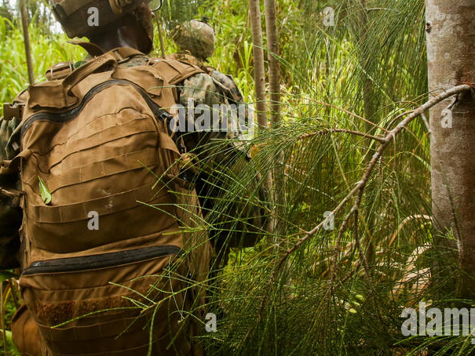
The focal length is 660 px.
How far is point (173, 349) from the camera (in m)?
1.241
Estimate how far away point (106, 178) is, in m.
1.211
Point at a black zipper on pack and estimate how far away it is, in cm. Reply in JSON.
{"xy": [99, 260], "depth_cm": 121.5}
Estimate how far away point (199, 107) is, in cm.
130.8
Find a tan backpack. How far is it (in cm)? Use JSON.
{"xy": [110, 228], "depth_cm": 122.0}
